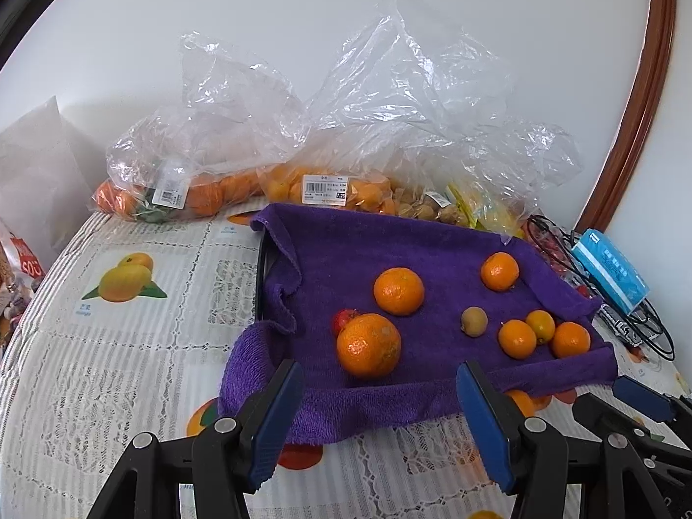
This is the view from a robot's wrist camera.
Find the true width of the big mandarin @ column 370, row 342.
4.0 cm.

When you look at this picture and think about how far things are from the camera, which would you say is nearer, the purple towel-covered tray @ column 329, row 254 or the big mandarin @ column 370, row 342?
The big mandarin.

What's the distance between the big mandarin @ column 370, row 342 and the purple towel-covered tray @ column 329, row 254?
14.0 cm.

